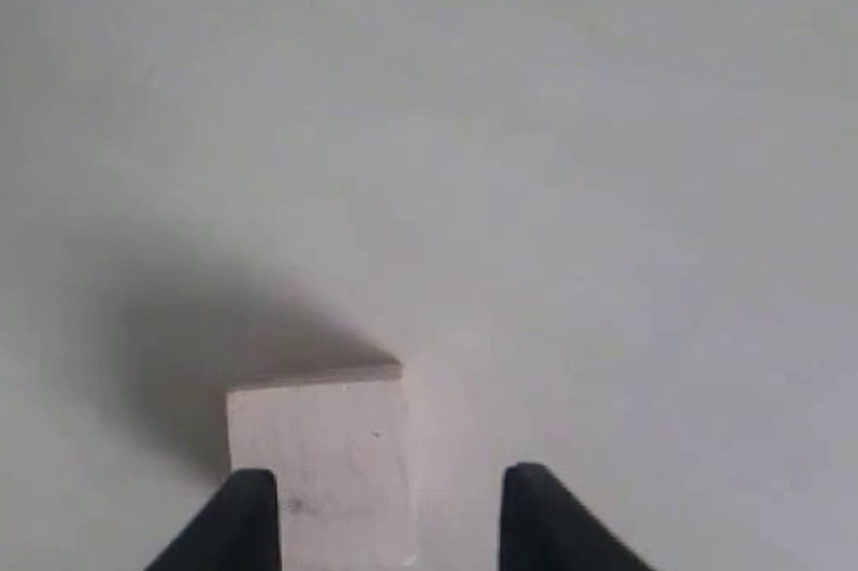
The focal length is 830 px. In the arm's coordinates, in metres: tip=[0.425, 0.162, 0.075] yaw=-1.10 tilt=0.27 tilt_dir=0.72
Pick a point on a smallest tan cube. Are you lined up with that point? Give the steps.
Smallest tan cube: at (328, 432)
Going straight down, the gripper lands at: (400, 434)
Error right in the image ≈ -0.016 m
Error up in the image ≈ 0.000 m
Image right, in the arm's axes = (cos(yaw), sin(yaw)) = (cos(-1.10), sin(-1.10)) = (0.454, -0.891)
Image up, in the arm's axes = (-sin(yaw), cos(yaw)) = (0.891, 0.454)
Move = error right * image right + error up * image up = -0.016 * (0.454, -0.891) + 0.000 * (0.891, 0.454) = (-0.007, 0.014) m
New position = tip + move = (0.425, 0.162) + (-0.007, 0.014) = (0.418, 0.176) m
Distance to move = sqrt((-0.007)^2 + 0.014^2) = 0.016 m
Lined up (within 0.02 m)? 0.016 < 0.02, so yes
